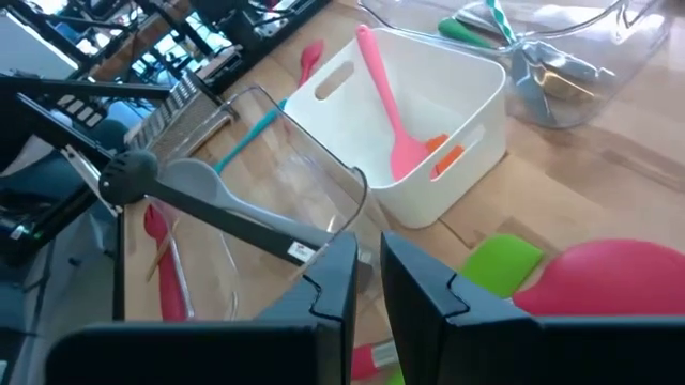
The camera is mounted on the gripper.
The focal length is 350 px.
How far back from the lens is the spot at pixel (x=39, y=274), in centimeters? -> 258.9 centimeters.
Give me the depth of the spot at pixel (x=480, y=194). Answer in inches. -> It's 11.8 inches away.
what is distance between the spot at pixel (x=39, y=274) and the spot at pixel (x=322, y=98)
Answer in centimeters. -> Straight line: 321.7 centimeters.
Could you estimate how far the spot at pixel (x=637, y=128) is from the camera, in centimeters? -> 26.7 centimeters, roughly.
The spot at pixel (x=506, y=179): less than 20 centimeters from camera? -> No
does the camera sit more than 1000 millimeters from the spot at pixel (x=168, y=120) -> No
